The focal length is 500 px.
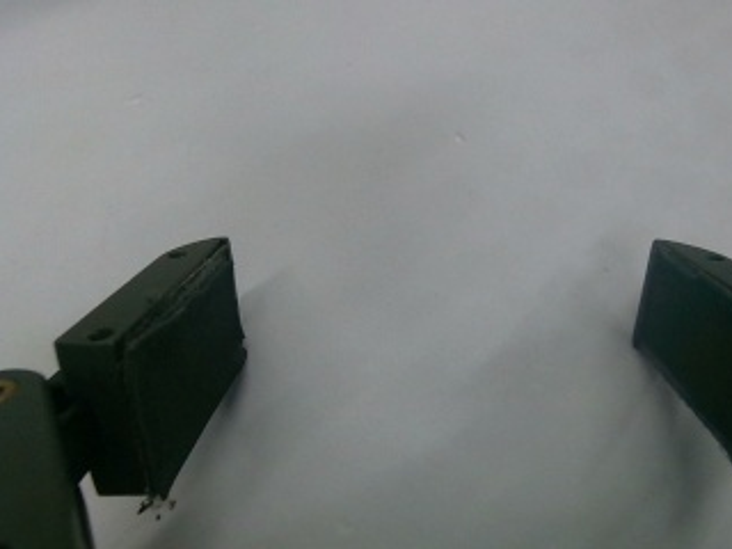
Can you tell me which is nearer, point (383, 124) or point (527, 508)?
point (527, 508)

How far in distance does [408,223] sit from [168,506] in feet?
0.242

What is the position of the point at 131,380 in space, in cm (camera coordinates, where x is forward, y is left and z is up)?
(6.4, 2.9, -1.3)

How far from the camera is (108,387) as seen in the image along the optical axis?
2.51 inches

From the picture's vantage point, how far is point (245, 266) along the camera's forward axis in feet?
0.365

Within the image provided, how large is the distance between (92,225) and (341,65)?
0.073 metres

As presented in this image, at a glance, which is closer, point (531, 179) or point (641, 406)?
point (641, 406)

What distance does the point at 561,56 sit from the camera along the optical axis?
0.132 metres

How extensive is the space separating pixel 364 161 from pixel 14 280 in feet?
0.265

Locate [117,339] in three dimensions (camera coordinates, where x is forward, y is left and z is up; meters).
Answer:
(0.063, 0.030, -0.008)

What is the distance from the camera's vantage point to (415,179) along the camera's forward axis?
0.118m

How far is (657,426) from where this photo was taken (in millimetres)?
92

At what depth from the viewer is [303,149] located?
123 millimetres

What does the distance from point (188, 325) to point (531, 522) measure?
0.068 meters

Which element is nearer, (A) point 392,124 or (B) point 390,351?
(B) point 390,351

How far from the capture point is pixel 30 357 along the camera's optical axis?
106 mm

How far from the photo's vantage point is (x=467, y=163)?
4.71 inches

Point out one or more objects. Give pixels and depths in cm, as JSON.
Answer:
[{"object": "plain mat", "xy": [438, 172], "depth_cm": 11.9}]
